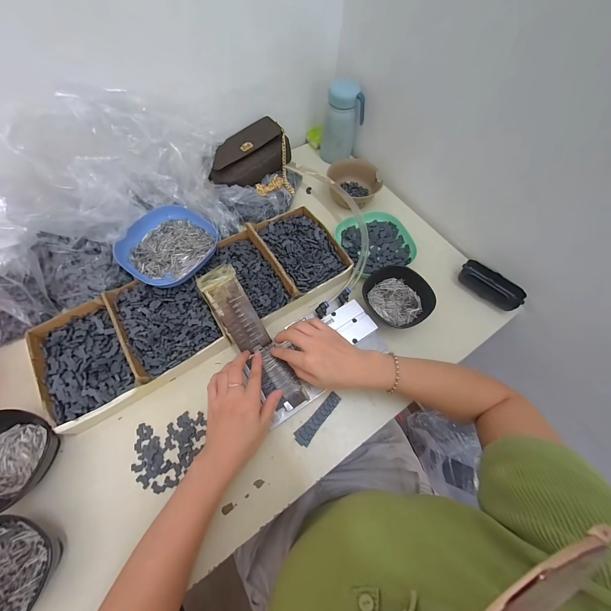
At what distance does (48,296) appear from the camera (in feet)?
1.383

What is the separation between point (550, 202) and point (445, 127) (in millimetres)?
259

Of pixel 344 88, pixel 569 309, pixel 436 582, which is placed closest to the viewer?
pixel 436 582

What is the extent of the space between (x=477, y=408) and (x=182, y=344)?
0.413 metres

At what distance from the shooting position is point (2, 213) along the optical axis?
333 mm

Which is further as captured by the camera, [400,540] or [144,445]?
[144,445]

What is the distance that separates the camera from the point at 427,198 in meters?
0.585

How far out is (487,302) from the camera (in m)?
0.476

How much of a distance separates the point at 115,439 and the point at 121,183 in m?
0.391

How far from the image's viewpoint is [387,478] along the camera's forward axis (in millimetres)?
477

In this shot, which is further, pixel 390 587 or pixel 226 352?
pixel 226 352

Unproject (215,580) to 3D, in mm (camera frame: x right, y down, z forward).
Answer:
(-270, 825, 804)

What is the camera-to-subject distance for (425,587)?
0.723 ft

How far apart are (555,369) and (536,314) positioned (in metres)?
0.105

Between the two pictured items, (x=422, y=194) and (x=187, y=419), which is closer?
(x=187, y=419)

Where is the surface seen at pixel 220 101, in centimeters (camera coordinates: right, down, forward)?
(-16.5, -39.9, 52.3)

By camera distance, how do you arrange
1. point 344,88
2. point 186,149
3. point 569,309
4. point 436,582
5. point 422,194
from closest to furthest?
point 436,582, point 569,309, point 186,149, point 344,88, point 422,194

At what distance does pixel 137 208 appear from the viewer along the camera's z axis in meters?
0.459

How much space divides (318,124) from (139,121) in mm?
398

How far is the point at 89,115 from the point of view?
0.363 m

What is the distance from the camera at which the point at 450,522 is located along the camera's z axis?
254 mm

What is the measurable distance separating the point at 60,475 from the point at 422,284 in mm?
582

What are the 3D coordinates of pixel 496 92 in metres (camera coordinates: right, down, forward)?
(0.272, -0.304, 0.382)
